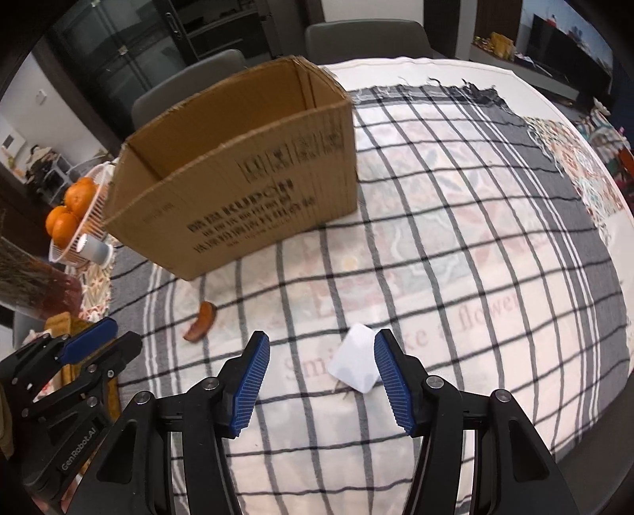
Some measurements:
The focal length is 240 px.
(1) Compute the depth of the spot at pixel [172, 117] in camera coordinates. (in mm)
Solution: 203 mm
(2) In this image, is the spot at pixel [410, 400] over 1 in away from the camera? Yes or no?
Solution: yes
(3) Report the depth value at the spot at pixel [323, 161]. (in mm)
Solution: 186 mm
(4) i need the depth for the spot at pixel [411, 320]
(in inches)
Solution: 9.0 in
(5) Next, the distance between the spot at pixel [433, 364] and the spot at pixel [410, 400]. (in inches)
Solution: 6.9 in
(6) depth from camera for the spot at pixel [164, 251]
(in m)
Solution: 0.210 m
